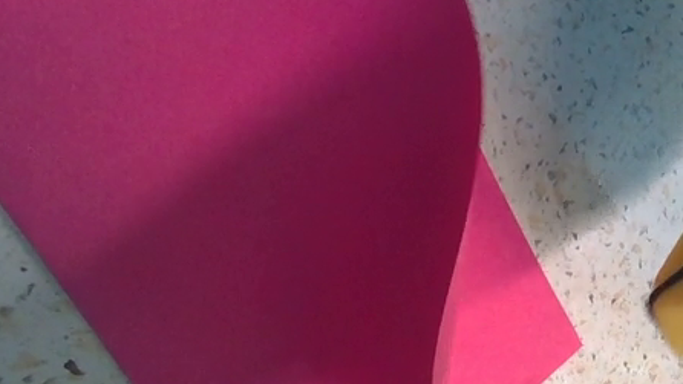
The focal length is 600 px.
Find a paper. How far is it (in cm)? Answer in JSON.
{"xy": [209, 91], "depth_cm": 12.1}
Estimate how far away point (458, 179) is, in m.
0.150
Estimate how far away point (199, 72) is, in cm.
12.0
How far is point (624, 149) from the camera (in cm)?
17.9
